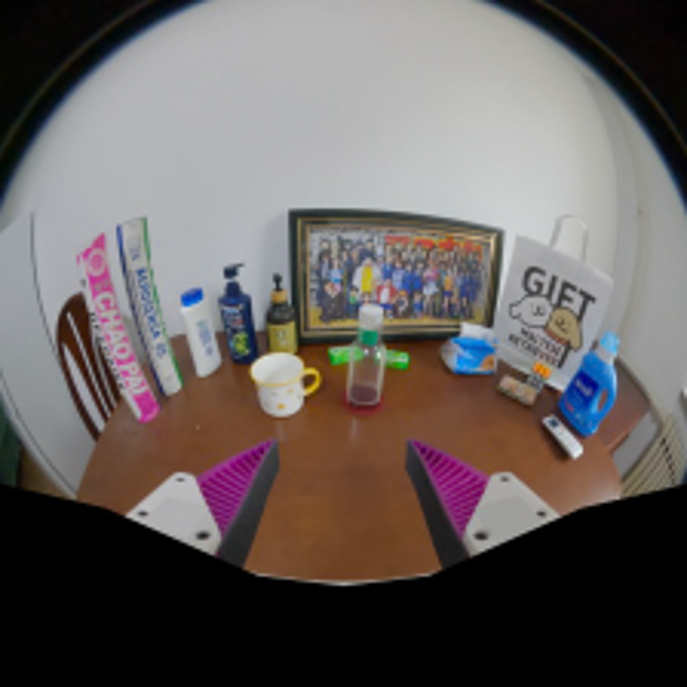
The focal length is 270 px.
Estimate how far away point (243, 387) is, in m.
0.55
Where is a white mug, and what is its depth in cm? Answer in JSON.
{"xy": [274, 391], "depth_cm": 44.8}
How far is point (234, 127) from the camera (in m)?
0.46
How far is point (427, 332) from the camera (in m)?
0.73
